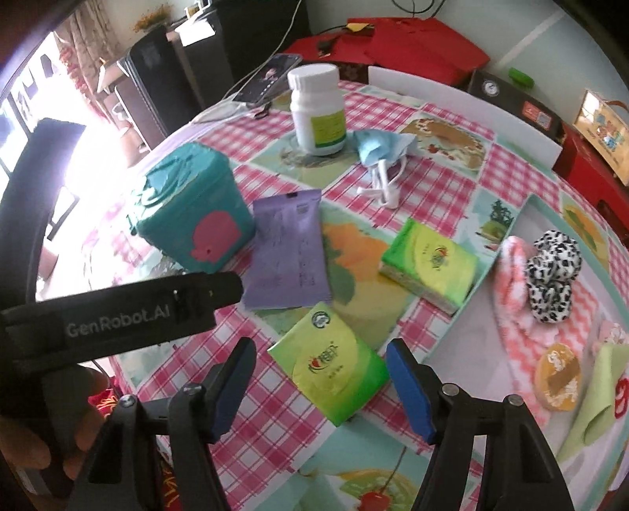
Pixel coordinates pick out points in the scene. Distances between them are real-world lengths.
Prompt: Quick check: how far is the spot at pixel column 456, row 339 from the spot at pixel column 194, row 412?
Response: roughly 6.2 inches

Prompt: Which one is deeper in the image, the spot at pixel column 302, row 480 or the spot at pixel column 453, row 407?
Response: the spot at pixel column 302, row 480

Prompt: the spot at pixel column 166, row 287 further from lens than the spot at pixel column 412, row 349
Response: no

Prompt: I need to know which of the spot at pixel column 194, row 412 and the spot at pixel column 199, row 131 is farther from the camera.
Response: the spot at pixel column 199, row 131

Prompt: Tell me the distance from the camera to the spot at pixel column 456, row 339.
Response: roughly 5.6 inches

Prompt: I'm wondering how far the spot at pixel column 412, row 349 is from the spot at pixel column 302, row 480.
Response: roughly 4.5 inches

